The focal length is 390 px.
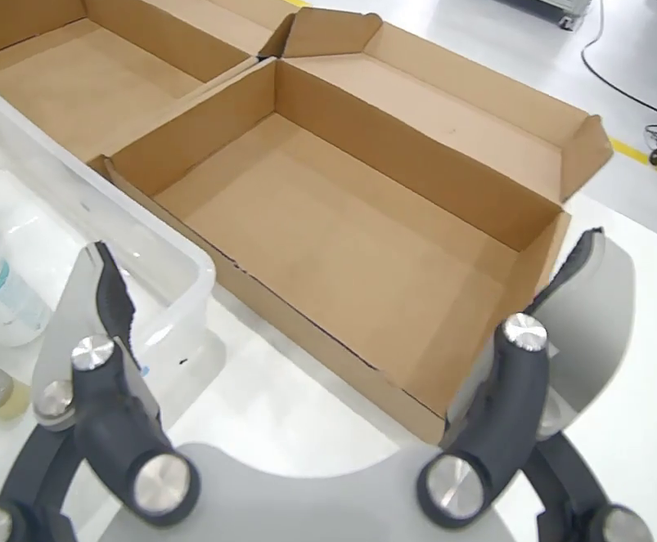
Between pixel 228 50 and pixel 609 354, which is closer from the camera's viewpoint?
pixel 609 354

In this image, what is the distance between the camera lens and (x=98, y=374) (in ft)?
0.263

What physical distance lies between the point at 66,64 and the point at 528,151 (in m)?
0.556

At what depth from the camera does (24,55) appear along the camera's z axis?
1.420 feet

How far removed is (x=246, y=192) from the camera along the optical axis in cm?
37.1

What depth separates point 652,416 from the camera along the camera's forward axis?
31.5cm

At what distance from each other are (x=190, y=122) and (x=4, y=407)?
25.1 cm

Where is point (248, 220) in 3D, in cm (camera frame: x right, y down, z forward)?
(-7.6, -4.6, 35.5)

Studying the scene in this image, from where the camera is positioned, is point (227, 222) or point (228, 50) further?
point (228, 50)

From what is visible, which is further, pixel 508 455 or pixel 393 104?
pixel 393 104

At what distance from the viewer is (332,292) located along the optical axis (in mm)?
330

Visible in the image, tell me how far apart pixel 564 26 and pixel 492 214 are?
254.0 centimetres

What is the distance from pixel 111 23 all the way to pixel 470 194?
0.509 m

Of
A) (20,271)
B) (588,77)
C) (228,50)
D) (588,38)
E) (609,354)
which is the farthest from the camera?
(588,38)

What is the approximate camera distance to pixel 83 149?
370mm

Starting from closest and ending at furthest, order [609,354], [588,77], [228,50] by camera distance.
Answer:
[609,354], [228,50], [588,77]

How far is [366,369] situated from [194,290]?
0.367ft

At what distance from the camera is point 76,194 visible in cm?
27.6

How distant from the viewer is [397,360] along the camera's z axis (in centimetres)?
30.9

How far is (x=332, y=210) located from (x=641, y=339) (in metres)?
0.308

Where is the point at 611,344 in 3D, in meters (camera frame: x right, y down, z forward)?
(0.061, 0.016, 0.084)

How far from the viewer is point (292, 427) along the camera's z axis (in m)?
0.277

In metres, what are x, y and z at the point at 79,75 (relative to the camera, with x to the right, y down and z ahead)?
(-0.299, -0.231, 0.428)
